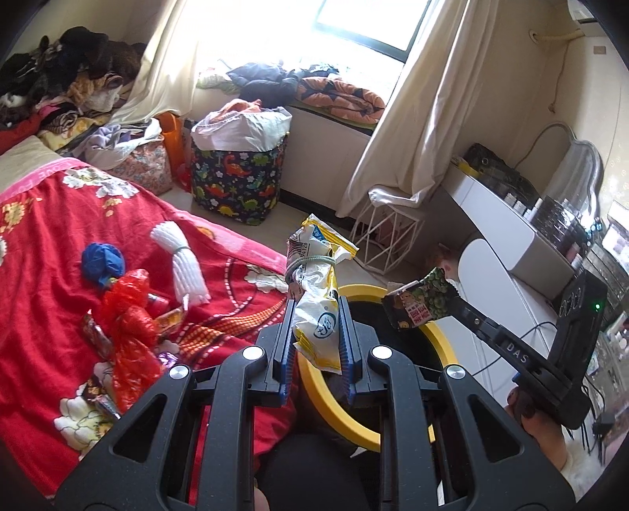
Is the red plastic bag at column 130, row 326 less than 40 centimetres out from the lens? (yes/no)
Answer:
Yes
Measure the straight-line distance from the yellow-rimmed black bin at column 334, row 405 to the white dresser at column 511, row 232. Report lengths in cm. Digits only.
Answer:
69.0
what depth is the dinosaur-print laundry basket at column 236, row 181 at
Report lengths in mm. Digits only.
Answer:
1119
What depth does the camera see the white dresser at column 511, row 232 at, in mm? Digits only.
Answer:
542
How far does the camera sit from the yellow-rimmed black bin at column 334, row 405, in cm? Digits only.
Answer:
21.3
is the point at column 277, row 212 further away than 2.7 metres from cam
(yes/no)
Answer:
No
